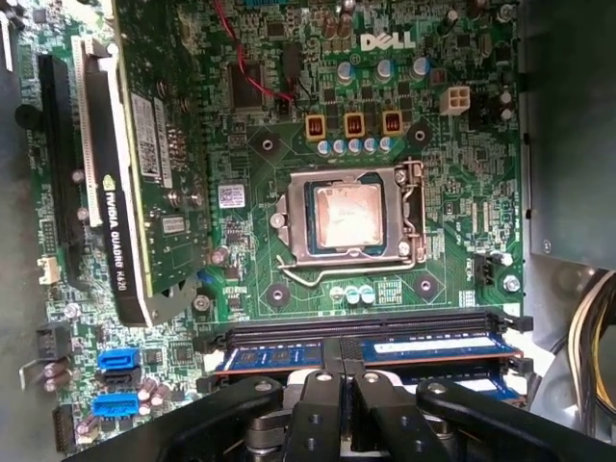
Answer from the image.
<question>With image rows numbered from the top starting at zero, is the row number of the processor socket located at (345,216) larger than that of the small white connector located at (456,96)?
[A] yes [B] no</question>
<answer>A</answer>
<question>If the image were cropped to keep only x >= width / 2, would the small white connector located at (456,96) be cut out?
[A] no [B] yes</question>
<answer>A</answer>
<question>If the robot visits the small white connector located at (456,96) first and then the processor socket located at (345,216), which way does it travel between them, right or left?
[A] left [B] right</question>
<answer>A</answer>
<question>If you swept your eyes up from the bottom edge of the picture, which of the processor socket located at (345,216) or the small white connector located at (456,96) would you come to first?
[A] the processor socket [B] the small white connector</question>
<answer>A</answer>
